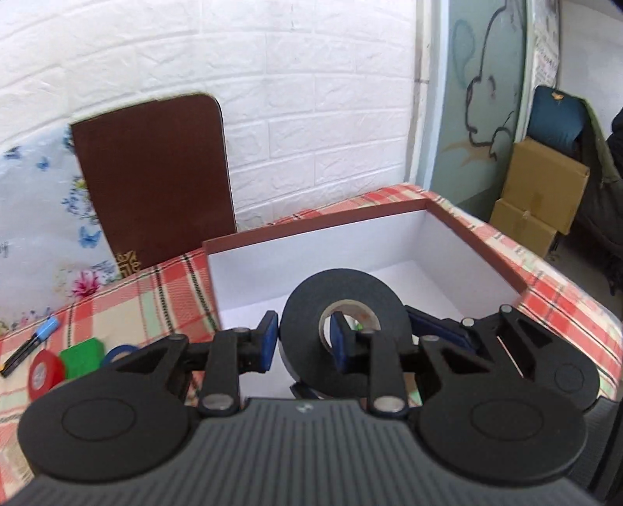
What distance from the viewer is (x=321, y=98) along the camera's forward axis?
1.524 ft

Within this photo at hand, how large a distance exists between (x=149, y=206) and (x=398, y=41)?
0.59 m

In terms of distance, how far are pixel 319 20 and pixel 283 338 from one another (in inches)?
19.60

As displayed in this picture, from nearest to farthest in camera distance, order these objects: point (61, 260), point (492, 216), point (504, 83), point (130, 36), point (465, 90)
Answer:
1. point (130, 36)
2. point (61, 260)
3. point (465, 90)
4. point (504, 83)
5. point (492, 216)

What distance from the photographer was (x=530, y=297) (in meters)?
0.33

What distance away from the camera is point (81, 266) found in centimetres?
33.1

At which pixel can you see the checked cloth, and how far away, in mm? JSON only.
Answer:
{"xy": [163, 295], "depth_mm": 348}

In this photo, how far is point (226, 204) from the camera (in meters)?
0.44

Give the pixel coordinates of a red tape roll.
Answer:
(44, 373)

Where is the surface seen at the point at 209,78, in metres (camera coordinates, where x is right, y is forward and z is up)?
(-0.132, 0.342, 0.244)

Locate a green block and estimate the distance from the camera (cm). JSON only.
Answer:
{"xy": [83, 354], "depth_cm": 24.5}

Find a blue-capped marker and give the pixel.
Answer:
(30, 344)

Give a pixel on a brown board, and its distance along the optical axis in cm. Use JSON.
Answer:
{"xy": [156, 174], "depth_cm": 35.1}

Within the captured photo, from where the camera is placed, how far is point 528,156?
883 millimetres

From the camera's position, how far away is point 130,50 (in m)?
0.26

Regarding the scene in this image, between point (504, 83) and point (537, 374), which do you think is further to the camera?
point (504, 83)

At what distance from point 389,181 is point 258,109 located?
404 millimetres

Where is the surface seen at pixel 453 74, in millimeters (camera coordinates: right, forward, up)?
(409, 600, 479)

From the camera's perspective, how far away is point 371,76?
498 millimetres

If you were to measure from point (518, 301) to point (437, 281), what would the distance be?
0.14 metres

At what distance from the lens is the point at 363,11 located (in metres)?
0.40

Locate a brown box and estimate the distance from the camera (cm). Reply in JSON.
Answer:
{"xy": [475, 237], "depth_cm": 28.6}

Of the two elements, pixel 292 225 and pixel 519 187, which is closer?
pixel 292 225
